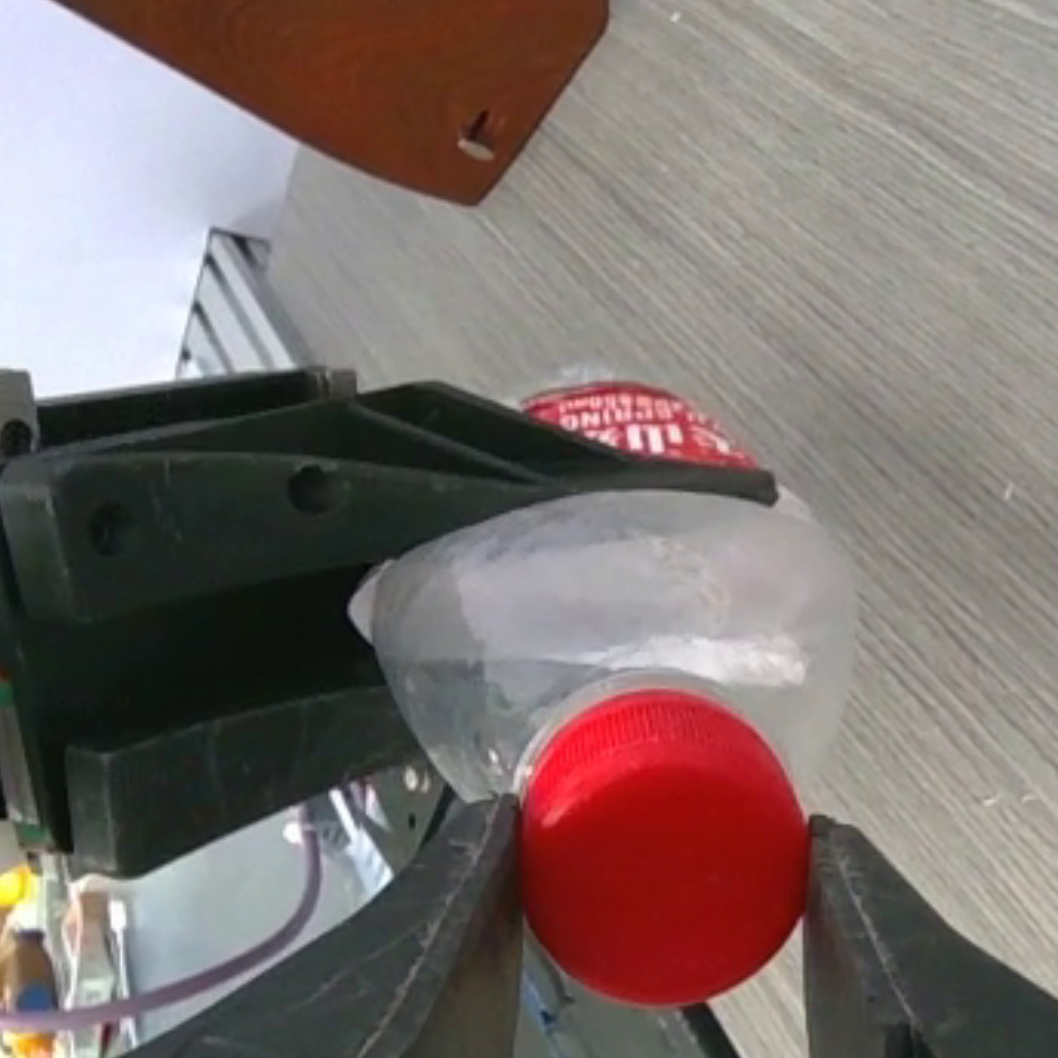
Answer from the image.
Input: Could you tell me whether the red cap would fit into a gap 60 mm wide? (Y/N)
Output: Y
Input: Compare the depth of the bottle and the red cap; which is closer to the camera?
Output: The red cap
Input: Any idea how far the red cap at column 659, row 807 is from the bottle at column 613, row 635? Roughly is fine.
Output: 58 mm
